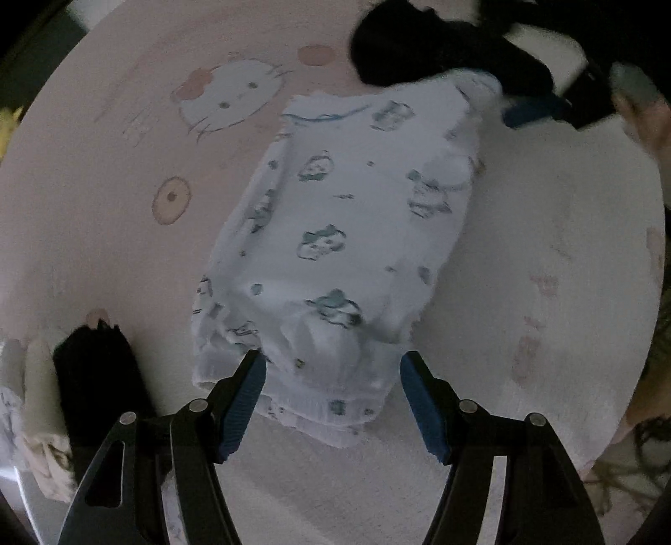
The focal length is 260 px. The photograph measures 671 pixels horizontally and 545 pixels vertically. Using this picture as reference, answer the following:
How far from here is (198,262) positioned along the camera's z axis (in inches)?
10.23

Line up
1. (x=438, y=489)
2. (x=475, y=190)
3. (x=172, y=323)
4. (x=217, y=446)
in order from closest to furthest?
(x=217, y=446)
(x=438, y=489)
(x=475, y=190)
(x=172, y=323)

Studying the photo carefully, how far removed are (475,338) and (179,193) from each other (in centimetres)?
36.4

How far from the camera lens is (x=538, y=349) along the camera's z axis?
0.122 m

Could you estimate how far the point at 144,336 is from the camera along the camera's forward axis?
261 mm

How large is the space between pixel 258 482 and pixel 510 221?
291 millimetres

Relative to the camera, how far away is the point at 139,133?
25.2 cm

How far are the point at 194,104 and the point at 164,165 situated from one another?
0.338 ft

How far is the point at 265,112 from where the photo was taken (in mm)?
299

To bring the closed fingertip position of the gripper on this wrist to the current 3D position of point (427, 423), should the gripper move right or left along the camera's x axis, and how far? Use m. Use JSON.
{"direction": "right", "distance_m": 0.033}

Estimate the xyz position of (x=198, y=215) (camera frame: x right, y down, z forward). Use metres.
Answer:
(-0.165, -0.084, 0.277)

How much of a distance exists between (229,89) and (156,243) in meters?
0.250

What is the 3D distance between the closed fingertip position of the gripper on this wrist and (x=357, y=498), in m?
0.118

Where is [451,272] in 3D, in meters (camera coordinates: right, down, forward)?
(0.080, -0.008, 0.163)

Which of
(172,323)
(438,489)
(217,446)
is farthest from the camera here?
(172,323)

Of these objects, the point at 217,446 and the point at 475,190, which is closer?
the point at 217,446

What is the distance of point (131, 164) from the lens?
0.265 meters

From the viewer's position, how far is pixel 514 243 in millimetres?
148

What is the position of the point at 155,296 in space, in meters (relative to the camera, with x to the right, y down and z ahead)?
(-0.222, 0.016, 0.266)

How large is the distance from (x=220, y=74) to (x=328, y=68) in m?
0.169

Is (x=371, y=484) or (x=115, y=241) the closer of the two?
(x=371, y=484)

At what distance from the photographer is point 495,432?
0.058 metres

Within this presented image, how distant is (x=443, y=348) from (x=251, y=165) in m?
0.282

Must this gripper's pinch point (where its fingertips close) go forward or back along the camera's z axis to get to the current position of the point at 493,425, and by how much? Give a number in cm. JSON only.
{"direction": "back", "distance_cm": 6.9}

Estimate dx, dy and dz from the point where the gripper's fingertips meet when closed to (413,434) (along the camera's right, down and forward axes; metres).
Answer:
(0.051, 0.061, 0.009)

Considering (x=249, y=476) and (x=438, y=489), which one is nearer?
(x=438, y=489)

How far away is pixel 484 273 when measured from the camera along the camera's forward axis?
15.2cm
